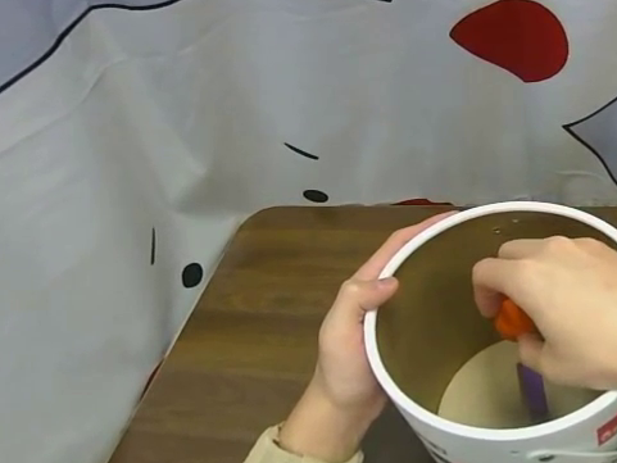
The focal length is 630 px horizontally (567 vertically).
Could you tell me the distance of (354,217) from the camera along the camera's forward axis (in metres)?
0.776

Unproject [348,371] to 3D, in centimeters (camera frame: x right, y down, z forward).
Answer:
(2.6, 9.4, 39.8)

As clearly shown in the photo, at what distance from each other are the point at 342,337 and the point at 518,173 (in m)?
0.345

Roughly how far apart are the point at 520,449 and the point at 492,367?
0.743ft

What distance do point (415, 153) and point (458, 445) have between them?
388mm

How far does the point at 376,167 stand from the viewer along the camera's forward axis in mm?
704

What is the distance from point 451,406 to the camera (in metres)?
0.562

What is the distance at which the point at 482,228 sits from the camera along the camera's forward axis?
43.7 cm

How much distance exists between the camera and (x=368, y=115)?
64.2 cm

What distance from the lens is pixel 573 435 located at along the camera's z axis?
1.042 feet

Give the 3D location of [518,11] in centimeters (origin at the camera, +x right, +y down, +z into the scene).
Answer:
(16.7, -19.8, 47.5)

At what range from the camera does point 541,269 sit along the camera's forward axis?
0.321m

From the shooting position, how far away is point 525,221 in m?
0.423

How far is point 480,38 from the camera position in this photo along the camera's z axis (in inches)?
20.00

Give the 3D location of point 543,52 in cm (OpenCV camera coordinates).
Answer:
(19.6, -16.8, 49.6)
